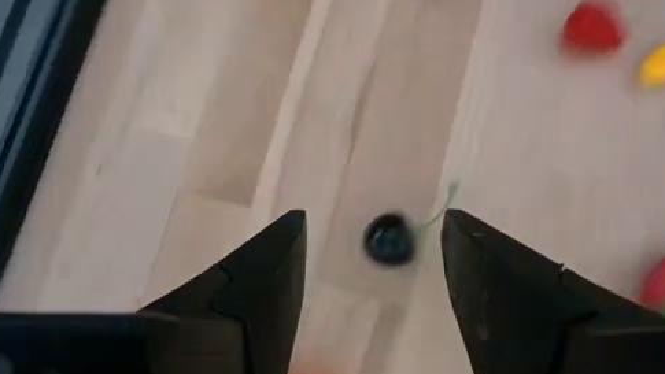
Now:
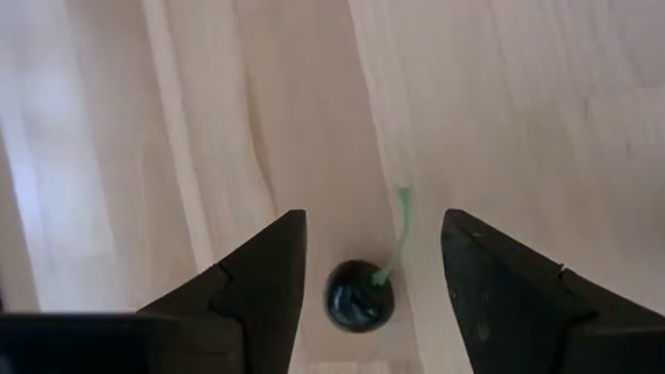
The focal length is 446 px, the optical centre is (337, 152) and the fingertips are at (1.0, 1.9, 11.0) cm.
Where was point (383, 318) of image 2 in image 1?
[406, 258]
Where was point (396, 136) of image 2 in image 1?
[462, 150]
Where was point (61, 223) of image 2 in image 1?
[152, 106]
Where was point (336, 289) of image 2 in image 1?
[380, 227]
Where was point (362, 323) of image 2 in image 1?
[390, 257]
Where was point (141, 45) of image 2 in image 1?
[293, 34]
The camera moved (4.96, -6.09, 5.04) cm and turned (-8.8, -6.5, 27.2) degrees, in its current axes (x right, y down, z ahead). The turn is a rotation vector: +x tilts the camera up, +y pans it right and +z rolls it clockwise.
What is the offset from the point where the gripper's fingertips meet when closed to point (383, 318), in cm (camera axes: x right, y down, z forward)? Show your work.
Match in image 1: (406, 258)
Lens distortion: small
Corrected for the turn = (406, 258) rotated by (8.8, 6.5, -27.2) degrees = (481, 137)
Shift in y = 137 − 318 = -181 px
Pixels from centre = 137 − 152 = -15 px
Depth = (focal length × move down − pixels from centre × move ahead) / shift = (446 × (-6.09) − (-15) × 5.04) / (-181) = (-2716.14 − (-75.6)) / (-181) = -2640.54 / (-181) = 14.6 cm
Right of the camera = (x − centre x) × depth / focal length = (383 − 337) × 14.6 / 446 = 1.5 cm
Down from the camera = (y − centre y) × depth / focal length = (318 − 152) × 14.6 / 446 = 5.4 cm
From the fingertips = (right, down, depth) − fingertips = (1.5, 5.4, 14.6) − (1.0, 1.9, 11.0) = (0.5, 3.5, 3.6) cm
Between the fingers? no
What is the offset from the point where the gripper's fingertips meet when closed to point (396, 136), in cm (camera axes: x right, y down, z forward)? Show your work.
Match in image 1: (462, 150)
Lens distortion: small
Corrected for the turn = (462, 150) rotated by (8.8, 6.5, -27.2) degrees = (488, 9)
Shift in y = 9 − 136 = -127 px
Pixels from centre = 9 − 152 = -143 px
Depth = (focal length × move down − pixels from centre × move ahead) / shift = (446 × (-6.09) − (-143) × 5.04) / (-127) = (-2716.14 − (-720.72)) / (-127) = -1995.42 / (-127) = 15.7 cm
Right of the camera = (x − centre x) × depth / focal length = (396 − 337) × 15.7 / 446 = 2.1 cm
Down from the camera = (y − centre y) × depth / focal length = (136 − 152) × 15.7 / 446 = -0.6 cm
From the fingertips = (right, down, depth) − fingertips = (2.1, -0.6, 15.7) − (1.0, 1.9, 11.0) = (1.1, -2.5, 4.7) cm
Between the fingers? no
